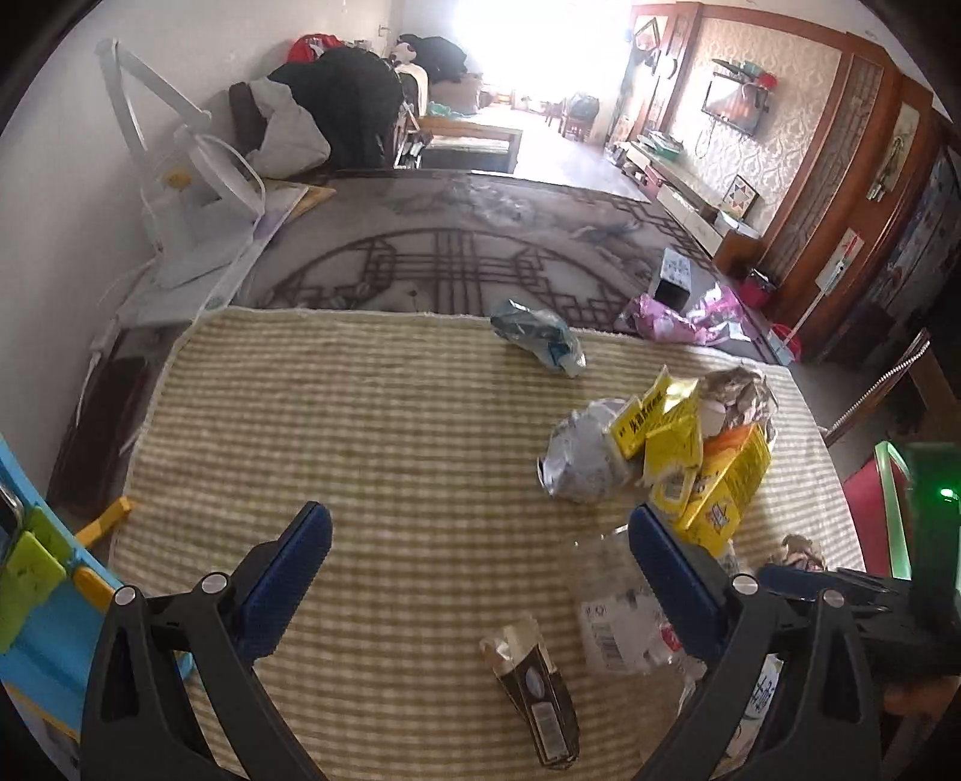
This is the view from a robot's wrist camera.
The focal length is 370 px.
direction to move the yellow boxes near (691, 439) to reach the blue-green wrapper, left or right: left
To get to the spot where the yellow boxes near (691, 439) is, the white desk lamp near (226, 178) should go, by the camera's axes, 446 millimeters to the right, 294 millimeters down and 82 millimeters back.
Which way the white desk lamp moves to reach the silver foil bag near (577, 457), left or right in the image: right.
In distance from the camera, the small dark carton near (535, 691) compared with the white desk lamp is closer.
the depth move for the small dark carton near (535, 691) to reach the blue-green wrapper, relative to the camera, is farther
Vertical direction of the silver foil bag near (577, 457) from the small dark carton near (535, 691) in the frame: up
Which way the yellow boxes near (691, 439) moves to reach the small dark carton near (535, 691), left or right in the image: left.
